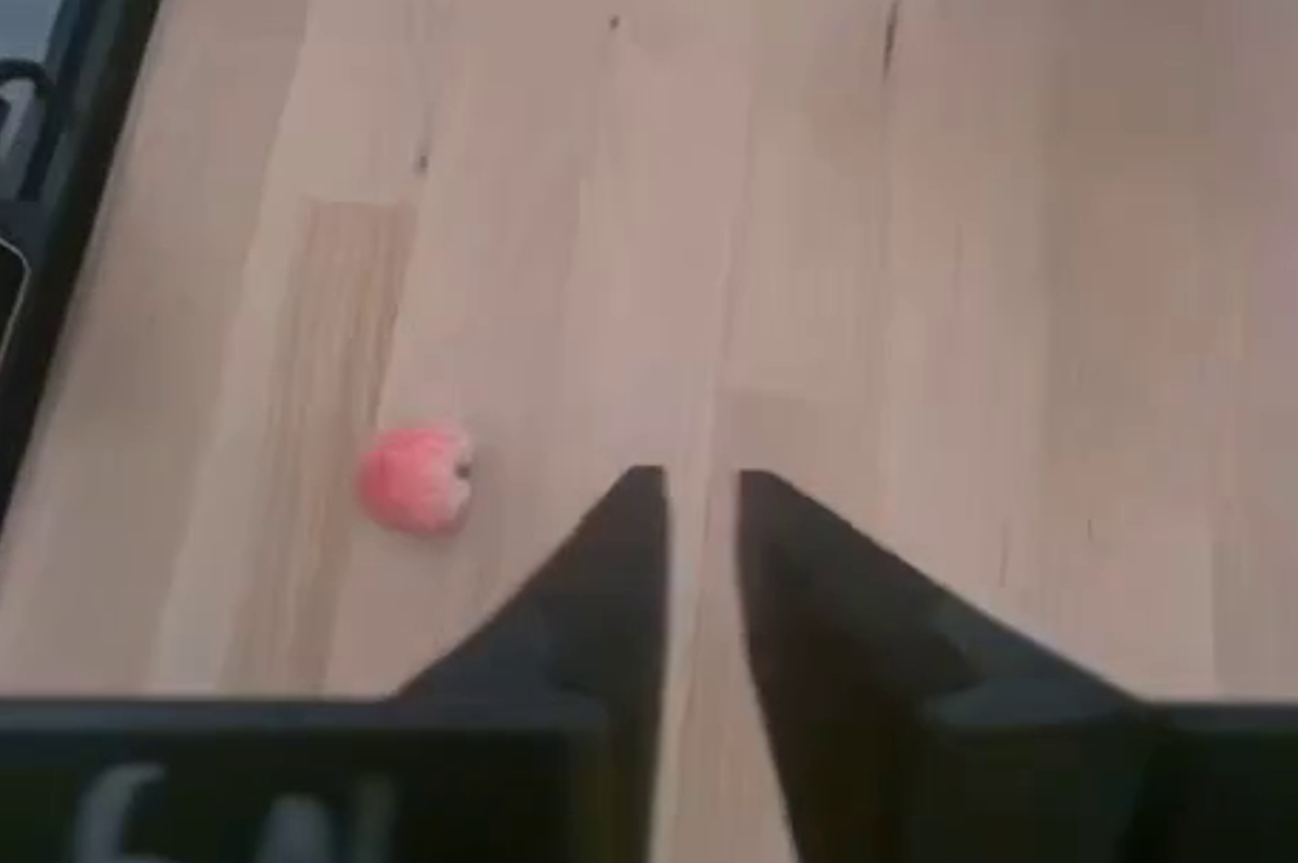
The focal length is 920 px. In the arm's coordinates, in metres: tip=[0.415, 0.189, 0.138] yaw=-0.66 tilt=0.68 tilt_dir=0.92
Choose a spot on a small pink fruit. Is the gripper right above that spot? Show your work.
Small pink fruit: at (418, 478)
Spot straight below the gripper: (669, 602)
Error right in the picture ≈ -0.064 m
Error up in the picture ≈ 0.029 m
Picture right, in the arm's axes = (cos(yaw), sin(yaw)) = (cos(-0.66), sin(-0.66)) = (0.790, -0.613)
Picture up, in the arm's axes = (-sin(yaw), cos(yaw)) = (0.613, 0.790)
Move = error right * picture right + error up * picture up = -0.064 * (0.790, -0.613) + 0.029 * (0.613, 0.790) = (-0.033, 0.062) m
Goal = tip + move = (0.415, 0.189) + (-0.033, 0.062) = (0.382, 0.251) m
Length of the move = sqrt((-0.033)^2 + 0.062^2) = 0.070 m
Lined up (within 0.02 m)? 0.070 >= 0.02, so no
